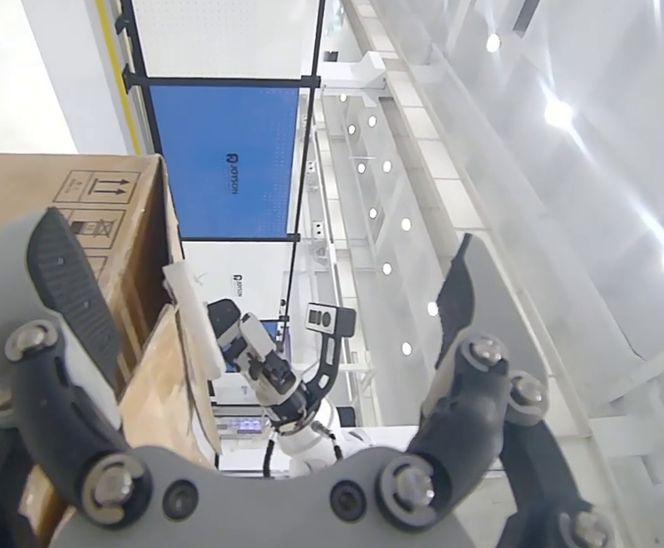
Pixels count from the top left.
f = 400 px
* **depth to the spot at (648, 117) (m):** 4.8
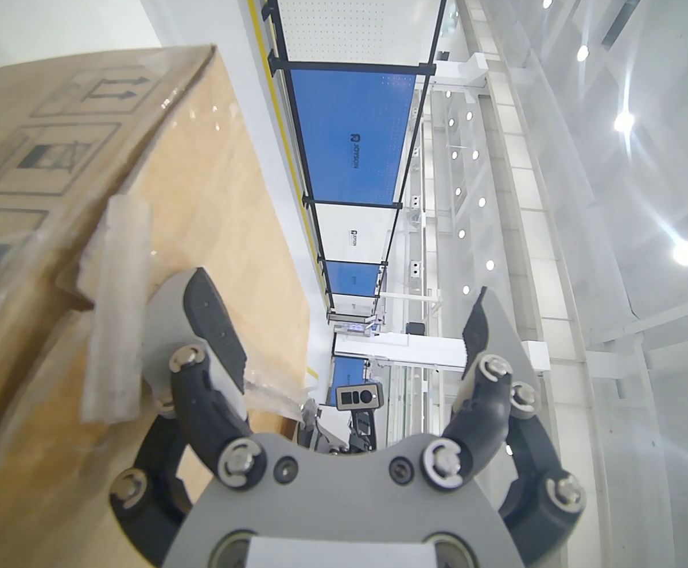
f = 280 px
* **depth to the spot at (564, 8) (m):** 4.6
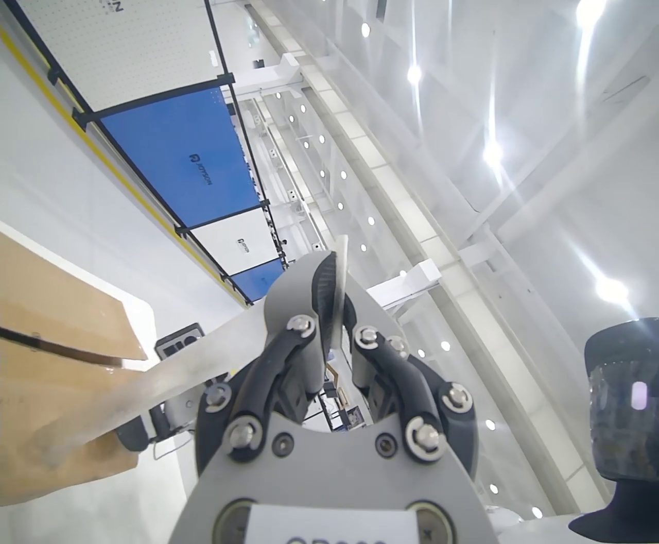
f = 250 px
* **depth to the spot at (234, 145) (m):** 2.3
